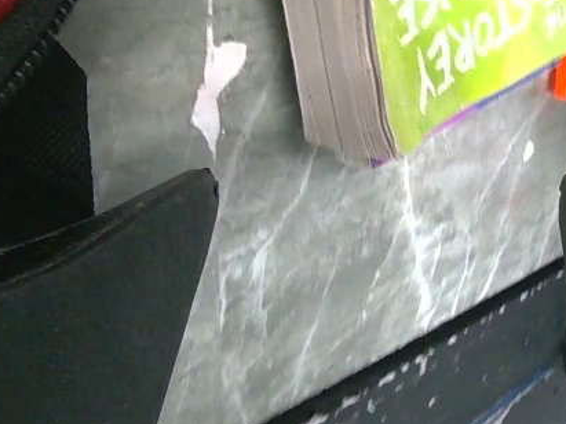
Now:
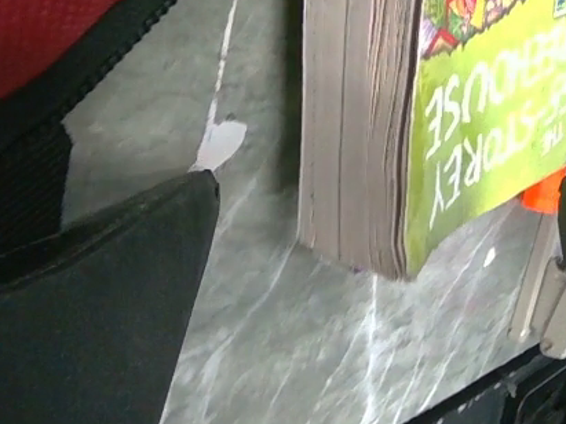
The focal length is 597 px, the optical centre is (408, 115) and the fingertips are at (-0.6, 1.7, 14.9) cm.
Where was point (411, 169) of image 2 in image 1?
[384, 55]
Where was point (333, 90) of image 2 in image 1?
out of view
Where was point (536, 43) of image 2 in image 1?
out of view
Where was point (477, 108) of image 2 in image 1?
out of view
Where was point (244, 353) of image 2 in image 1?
[287, 250]
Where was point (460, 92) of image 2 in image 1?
out of view
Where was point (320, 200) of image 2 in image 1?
[316, 99]
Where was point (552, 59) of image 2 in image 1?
out of view
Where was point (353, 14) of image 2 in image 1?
out of view
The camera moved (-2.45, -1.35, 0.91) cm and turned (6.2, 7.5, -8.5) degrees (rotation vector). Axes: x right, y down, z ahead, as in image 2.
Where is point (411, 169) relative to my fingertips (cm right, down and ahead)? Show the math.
Same point in image 1: (384, 55)
Lens distortion: small
Corrected for the turn = (384, 55) rotated by (-6.2, -7.5, 8.5) degrees = (310, 111)
Shift in x = 310 − 411 = -101 px
Pixels from centre = 310 − 408 = -98 px
Depth = (focal length × move right − pixels from centre × move ahead) / shift = (597 × (-2.45) − (-98) × 0.91) / (-101) = (-1462.65 − (-89.18)) / (-101) = -1373.47 / (-101) = 13.6 cm
Right of the camera = (x − centre x) × depth / focal length = (411 − 408) × 13.6 / 597 = 0.1 cm
Down from the camera = (y − centre y) × depth / focal length = (169 − 115) × 13.6 / 597 = 1.2 cm
From the fingertips = (right, down, depth) − fingertips = (0.1, 1.2, 13.6) − (-0.6, 1.7, 14.9) = (0.7, -0.5, -1.3) cm
Between the fingers? maybe
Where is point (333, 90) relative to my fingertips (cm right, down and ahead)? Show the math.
Same point in image 1: out of view, so can't triangulate
Depth ≈ 14.2 cm
Right of the camera = (x − centre x) × depth / focal length = (333 − 408) × 14.2 / 597 = -1.8 cm
Down from the camera = (y − centre y) × depth / focal length = (90 − 115) × 14.2 / 597 = -0.6 cm
From the fingertips = (right, down, depth) − fingertips = (-1.8, -0.6, 14.2) − (-0.6, 1.7, 14.9) = (-1.2, -2.3, -0.7) cm
Between the fingers? no
